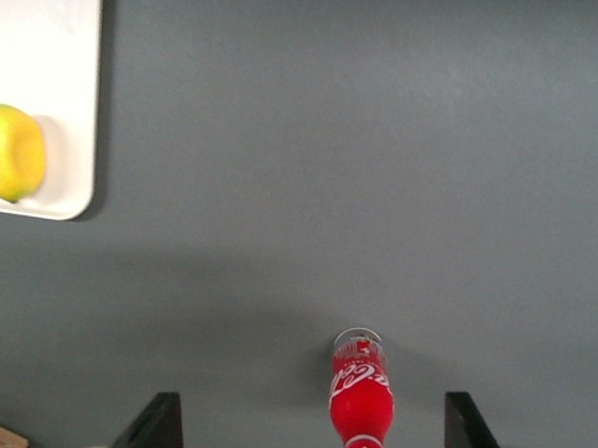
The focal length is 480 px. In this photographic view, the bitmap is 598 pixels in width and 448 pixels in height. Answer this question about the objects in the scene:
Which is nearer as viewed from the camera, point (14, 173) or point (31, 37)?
point (14, 173)

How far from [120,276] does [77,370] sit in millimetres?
113

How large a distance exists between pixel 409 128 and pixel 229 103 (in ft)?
0.541

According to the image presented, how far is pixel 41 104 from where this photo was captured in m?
0.454

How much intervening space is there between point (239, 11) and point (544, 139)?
0.979 ft

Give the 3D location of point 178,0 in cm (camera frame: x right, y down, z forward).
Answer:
(-10.5, -19.6, 43.2)

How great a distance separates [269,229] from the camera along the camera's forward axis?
0.458 m

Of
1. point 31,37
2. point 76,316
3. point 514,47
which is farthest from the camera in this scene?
point 76,316

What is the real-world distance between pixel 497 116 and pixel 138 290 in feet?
1.243

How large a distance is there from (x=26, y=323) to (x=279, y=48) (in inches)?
14.39

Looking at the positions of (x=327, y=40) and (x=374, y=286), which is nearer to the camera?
(x=327, y=40)

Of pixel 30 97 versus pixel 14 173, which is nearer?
pixel 14 173

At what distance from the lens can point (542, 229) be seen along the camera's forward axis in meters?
0.438

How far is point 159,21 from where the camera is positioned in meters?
0.436

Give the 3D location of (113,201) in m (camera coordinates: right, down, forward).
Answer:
(-0.174, -0.021, 0.465)

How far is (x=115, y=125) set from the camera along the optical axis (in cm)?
45.3

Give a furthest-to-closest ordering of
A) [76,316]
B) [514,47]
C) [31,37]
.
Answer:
[76,316] → [31,37] → [514,47]

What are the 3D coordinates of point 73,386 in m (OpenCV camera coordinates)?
(-0.230, 0.167, 0.500)

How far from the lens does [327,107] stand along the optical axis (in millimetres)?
437

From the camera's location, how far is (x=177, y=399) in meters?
0.158

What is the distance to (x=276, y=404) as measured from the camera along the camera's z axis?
48.6cm

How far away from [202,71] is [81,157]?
0.139 meters

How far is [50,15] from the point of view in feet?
1.449
